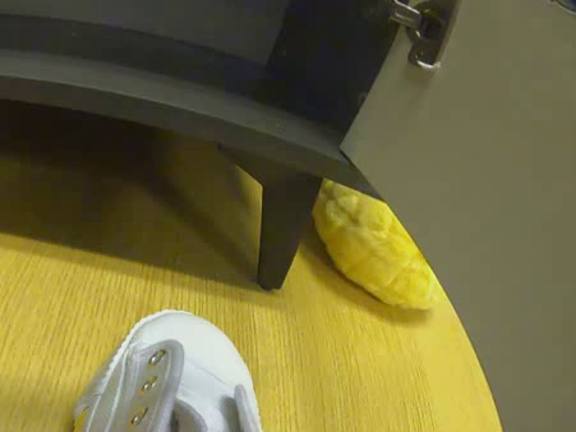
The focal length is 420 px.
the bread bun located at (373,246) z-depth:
13.1 inches
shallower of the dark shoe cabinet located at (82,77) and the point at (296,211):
the dark shoe cabinet located at (82,77)
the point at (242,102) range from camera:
9.1 inches
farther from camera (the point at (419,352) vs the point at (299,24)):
the point at (299,24)
